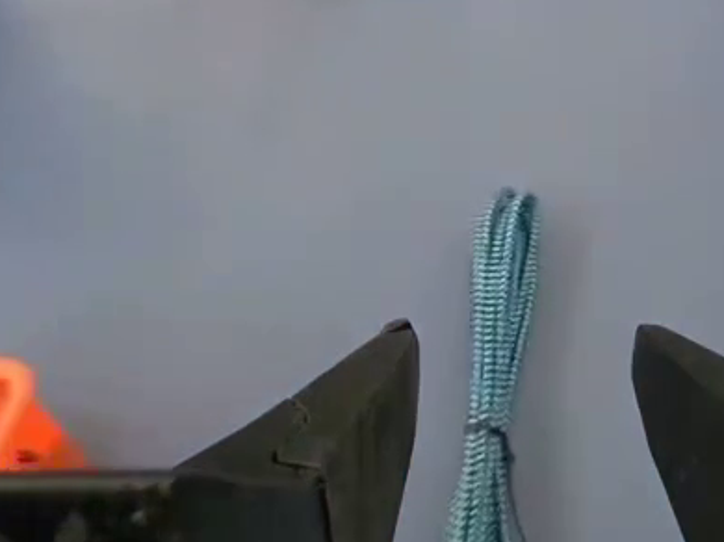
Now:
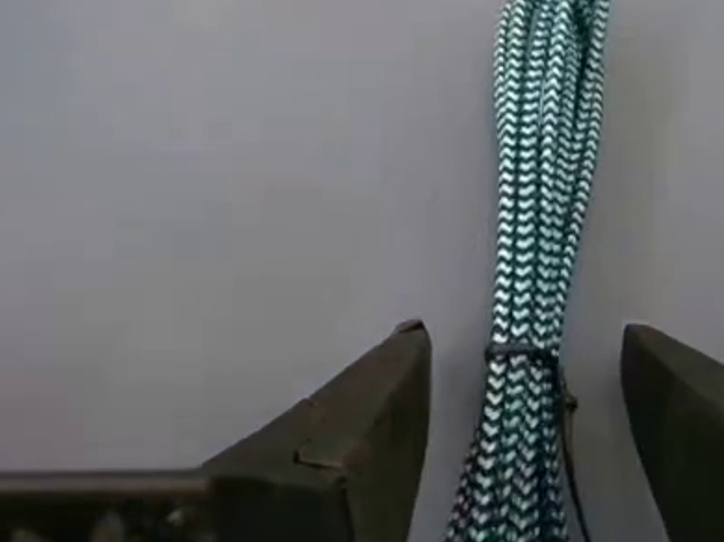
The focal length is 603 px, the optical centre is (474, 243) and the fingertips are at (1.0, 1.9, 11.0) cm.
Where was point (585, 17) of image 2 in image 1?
[527, 223]
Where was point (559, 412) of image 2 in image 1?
[507, 465]
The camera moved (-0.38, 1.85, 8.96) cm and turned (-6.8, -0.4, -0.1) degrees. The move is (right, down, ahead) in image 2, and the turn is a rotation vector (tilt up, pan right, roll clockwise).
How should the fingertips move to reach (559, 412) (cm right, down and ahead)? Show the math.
In image 1: (507, 465)
Lens distortion: small
With the camera's turn undone = (507, 465) rotated by (6.8, 0.4, 0.1) degrees = (510, 387)
Disparity in x = 510 - 559 = -49 px
Pixels from centre = 510 - 474 = 36 px
Depth = (focal length * move right - pixels from centre * move ahead) / disparity = (603 * (-0.38) - 36 * 8.96) / (-49) = (-229.14 - 322.56) / (-49) = -551.7 / (-49) = 11.3 cm
Right of the camera = (x - centre x) * depth / focal length = (559 - 474) * 11.3 / 603 = 1.6 cm
Down from the camera = (y - centre y) * depth / focal length = (412 - 243) * 11.3 / 603 = 3.2 cm
Offset = (right, down, depth) - fingertips = (1.6, 3.2, 11.3) - (1.0, 1.9, 11.0) = (0.6, 1.3, 0.3) cm
If I closed now, would that point be between the fingertips? maybe
